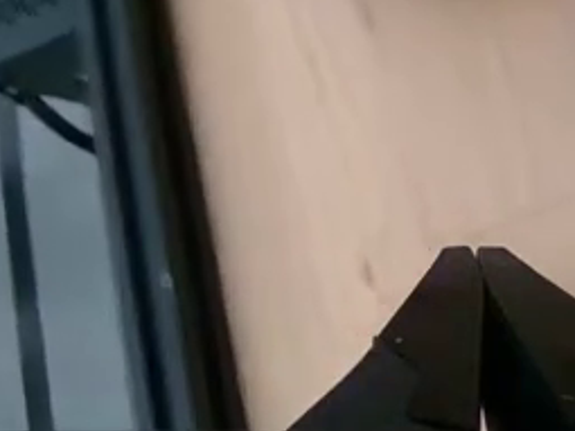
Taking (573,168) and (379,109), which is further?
(379,109)

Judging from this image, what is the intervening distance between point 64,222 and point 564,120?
1.48 metres

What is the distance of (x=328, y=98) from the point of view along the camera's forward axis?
0.20 meters

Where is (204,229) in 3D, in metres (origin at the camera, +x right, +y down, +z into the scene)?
(-0.022, 0.003, 0.212)

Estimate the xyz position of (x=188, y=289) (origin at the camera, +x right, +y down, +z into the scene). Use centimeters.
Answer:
(-2.5, 1.9, 20.3)

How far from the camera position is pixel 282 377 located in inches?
7.74

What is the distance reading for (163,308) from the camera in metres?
0.20

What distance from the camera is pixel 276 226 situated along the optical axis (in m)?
0.20

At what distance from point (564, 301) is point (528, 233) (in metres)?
0.09

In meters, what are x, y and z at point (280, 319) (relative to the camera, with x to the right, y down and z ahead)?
(-0.001, 0.027, 0.199)

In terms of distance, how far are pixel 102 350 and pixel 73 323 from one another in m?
0.10

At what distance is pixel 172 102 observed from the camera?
0.22 m

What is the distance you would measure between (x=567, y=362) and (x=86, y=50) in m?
0.19

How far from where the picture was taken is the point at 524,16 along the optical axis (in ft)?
0.54

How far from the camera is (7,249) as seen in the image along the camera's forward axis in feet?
5.41

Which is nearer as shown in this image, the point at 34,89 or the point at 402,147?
the point at 402,147

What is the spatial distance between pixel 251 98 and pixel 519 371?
0.478ft

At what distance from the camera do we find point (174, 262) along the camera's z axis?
0.20m

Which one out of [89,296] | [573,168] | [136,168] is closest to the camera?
[573,168]

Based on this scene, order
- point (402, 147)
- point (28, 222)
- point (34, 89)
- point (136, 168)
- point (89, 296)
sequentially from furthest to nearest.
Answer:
point (28, 222)
point (89, 296)
point (34, 89)
point (136, 168)
point (402, 147)

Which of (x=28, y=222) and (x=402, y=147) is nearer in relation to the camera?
(x=402, y=147)

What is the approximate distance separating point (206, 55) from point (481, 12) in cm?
8.6

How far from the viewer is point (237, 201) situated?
210 millimetres
